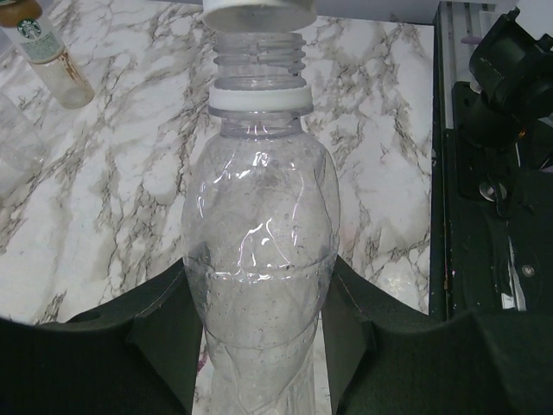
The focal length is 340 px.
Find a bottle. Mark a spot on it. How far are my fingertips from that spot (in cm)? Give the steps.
Where the fingertips would meet: at (263, 254), depth: about 14.9 cm
Bottle: at (23, 22), depth: about 39.9 cm
Forward = object depth - fingertip depth = 39.9 - 14.9 = 25.0 cm
Right of the fingertips: about -29.7 cm
Down from the fingertips: about -24.4 cm
Straight-line distance = sqrt(forward^2 + right^2 + down^2) = sqrt(25.0^2 + (-29.7)^2 + (-24.4)^2) = 45.9 cm
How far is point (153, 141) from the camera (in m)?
0.47
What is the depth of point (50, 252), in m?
0.39
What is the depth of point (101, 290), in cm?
36.2
